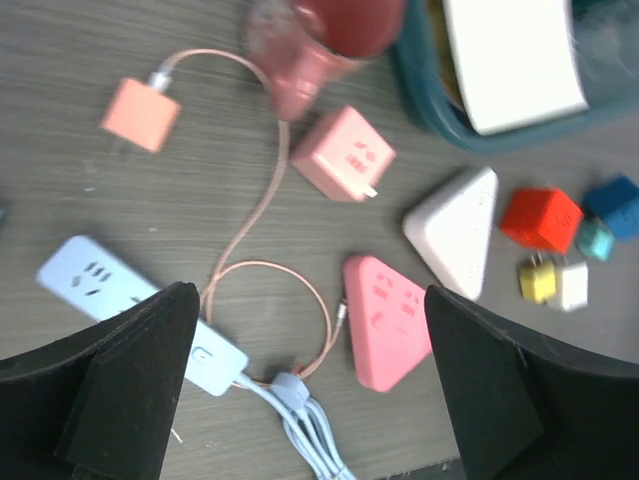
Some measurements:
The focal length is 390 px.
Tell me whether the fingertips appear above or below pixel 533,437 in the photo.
above
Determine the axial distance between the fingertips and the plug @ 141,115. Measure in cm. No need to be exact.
about 18 centimetres
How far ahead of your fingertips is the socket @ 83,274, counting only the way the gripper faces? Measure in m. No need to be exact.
about 0.08 metres
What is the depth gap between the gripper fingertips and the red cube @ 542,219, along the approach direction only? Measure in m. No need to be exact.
about 0.23 metres
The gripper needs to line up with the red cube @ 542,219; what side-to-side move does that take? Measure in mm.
265 millimetres right
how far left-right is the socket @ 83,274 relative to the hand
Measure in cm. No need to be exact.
17 centimetres left
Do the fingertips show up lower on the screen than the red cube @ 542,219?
yes
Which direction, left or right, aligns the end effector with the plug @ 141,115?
left
